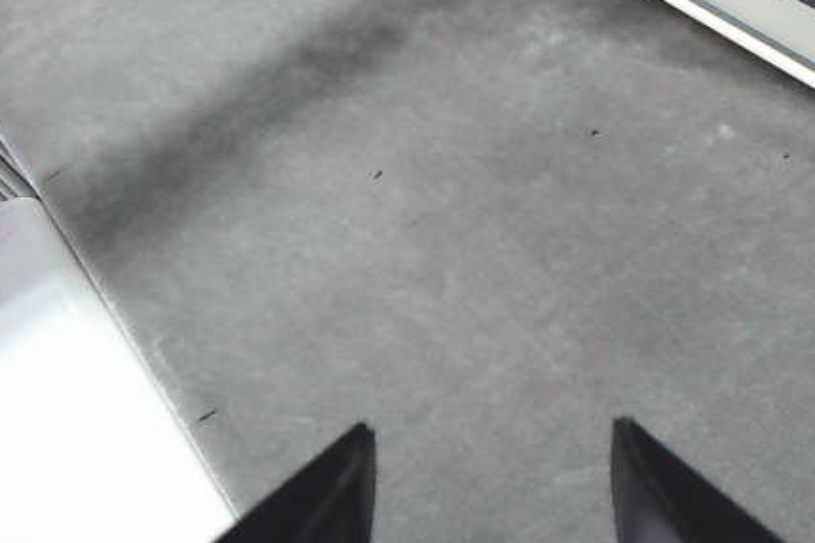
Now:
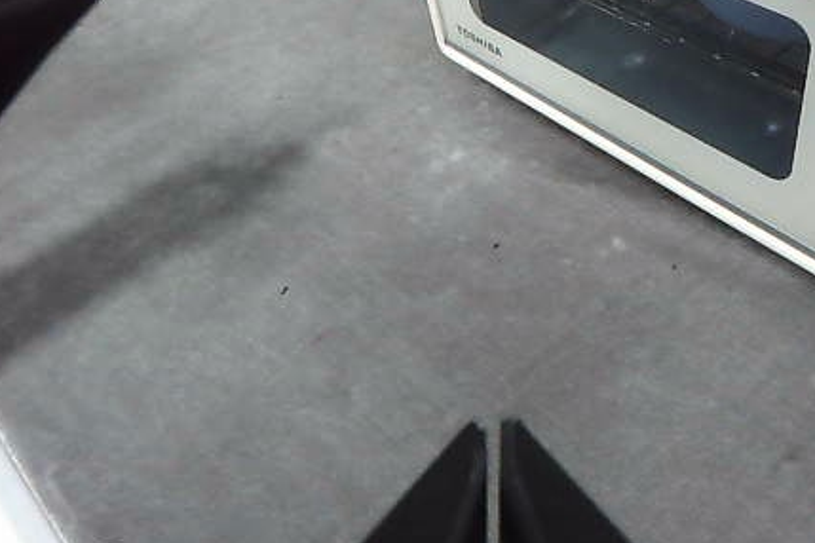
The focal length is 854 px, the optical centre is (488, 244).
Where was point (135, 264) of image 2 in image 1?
[233, 146]
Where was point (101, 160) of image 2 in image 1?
[198, 42]
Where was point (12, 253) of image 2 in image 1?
[116, 133]
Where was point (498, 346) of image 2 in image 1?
[595, 234]
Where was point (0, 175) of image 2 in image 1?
[103, 56]
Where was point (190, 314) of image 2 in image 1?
[287, 195]
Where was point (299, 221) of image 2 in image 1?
[392, 105]
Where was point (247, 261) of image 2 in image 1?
[342, 144]
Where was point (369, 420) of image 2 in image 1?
[462, 304]
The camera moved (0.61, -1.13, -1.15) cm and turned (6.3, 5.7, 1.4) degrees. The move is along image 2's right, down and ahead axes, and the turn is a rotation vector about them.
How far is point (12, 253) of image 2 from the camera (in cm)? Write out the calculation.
Match in image 1: (116, 133)
Lens distortion: small
Without the rotation = (116, 133) rotated by (-6.3, -5.7, -1.4) degrees = (12, 235)
Shift in y = 235 − 253 = -18 px
Pixels from centre = 235 − 244 = -9 px
Depth = (focal length × move down − pixels from centre × move ahead) ÷ shift = (854 × (-1.13) − (-9) × (-1.15)) ÷ (-18) = (-965.02 − 10.35) ÷ (-18) = -975.37 ÷ (-18) = 54.2 cm
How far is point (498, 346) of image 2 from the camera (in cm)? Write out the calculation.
Match in image 1: (595, 234)
Lens distortion: small
Without the rotation = (595, 234) rotated by (-6.3, -5.7, -1.4) degrees = (511, 326)
Shift in y = 326 − 346 = -20 px
Pixels from centre = 326 − 244 = 82 px
Depth = (focal length × move down − pixels from centre × move ahead) ÷ shift = (854 × (-1.13) − 82 × (-1.15)) ÷ (-20) = (-965.02 − (-94.3)) ÷ (-20) = -870.72 ÷ (-20) = 43.5 cm
